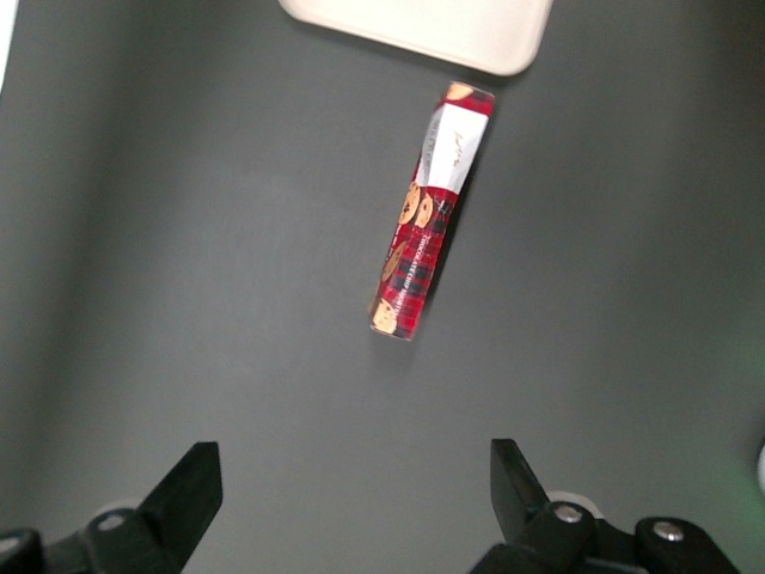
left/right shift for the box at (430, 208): right: 2.1 inches
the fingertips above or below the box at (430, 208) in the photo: below
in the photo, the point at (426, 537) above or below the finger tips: below
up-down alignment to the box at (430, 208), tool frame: up: 3.3 inches
